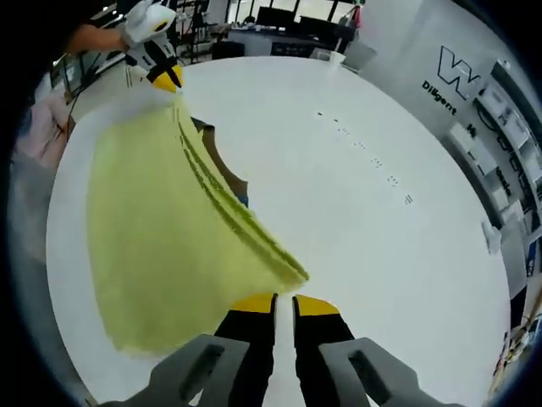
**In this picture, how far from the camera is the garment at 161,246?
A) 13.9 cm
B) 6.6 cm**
A)

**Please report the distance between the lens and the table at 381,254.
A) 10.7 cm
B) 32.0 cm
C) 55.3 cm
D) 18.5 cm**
D)

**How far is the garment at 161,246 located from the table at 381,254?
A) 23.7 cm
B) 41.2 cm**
A)

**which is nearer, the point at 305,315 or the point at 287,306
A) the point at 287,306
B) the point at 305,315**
B)

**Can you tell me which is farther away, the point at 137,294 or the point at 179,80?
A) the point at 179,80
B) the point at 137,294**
A)

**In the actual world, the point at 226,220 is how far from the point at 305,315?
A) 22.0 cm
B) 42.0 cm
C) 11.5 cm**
C)

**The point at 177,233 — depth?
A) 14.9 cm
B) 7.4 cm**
A)

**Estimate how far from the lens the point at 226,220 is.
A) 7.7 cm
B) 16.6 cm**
B)

